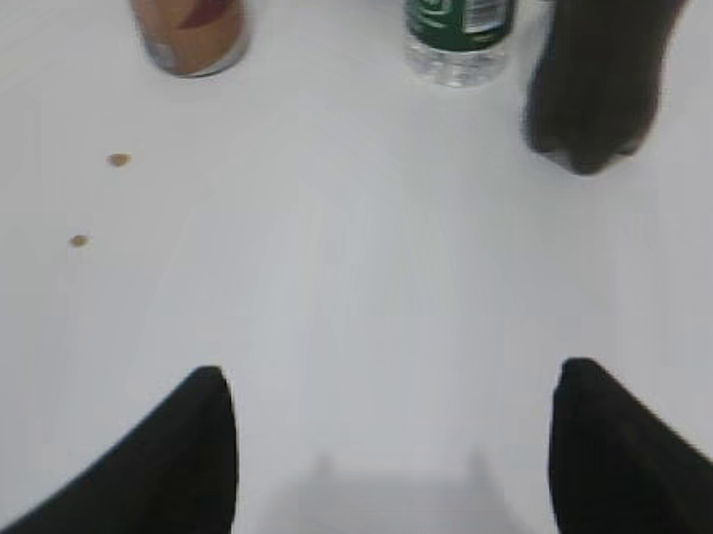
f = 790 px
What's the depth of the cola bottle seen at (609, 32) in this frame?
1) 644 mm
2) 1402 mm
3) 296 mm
3)
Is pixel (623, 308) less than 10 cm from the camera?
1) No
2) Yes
1)
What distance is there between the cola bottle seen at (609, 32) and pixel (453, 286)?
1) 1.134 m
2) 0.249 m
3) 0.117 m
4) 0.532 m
3)
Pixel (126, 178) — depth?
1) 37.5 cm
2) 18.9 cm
1)
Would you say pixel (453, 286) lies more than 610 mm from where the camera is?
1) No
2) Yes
1)
